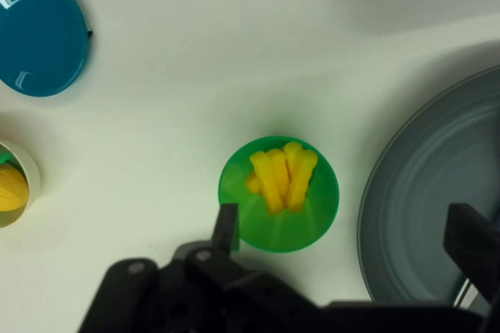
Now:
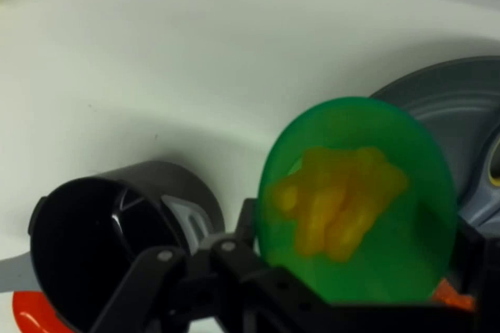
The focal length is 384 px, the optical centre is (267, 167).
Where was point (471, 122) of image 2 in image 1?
[485, 125]
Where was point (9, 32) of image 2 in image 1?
[62, 212]
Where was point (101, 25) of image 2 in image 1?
[131, 176]
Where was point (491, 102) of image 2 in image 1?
[496, 102]
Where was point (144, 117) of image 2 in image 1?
[198, 234]
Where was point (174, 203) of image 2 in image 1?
hidden
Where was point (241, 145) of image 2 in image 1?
hidden
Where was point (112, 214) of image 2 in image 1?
hidden
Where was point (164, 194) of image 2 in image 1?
hidden
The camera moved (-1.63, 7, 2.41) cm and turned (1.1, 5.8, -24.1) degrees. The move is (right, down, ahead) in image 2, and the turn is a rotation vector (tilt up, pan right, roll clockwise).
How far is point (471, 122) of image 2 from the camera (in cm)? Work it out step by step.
In image 1: (485, 125)
Lens distortion: small
With the camera's turn undone = (485, 125) rotated by (-1.1, -5.8, 24.1) degrees = (434, 214)
Shift in y = 214 − 122 = 92 px
Pixels from centre = 214 − 167 = 47 px
Depth = (focal length × move down − pixels from centre × move ahead) ÷ shift = (384 × 7 − 47 × 2.41) ÷ 92 = (2688 − 113.27) ÷ 92 = 2574.73 ÷ 92 = 28.0 cm
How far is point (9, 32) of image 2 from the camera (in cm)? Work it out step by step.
In image 1: (62, 212)
Lens distortion: small
With the camera's turn undone = (62, 212) rotated by (-1.1, -5.8, 24.1) degrees = (8, 121)
Shift in y = 121 − 32 = 89 px
Pixels from centre = 121 − 167 = -46 px
Depth = (focal length × move down − pixels from centre × move ahead) ÷ shift = (384 × 7 − (-46) × 2.41) ÷ 89 = (2688 − (-110.86)) ÷ 89 = 2798.86 ÷ 89 = 31.4 cm
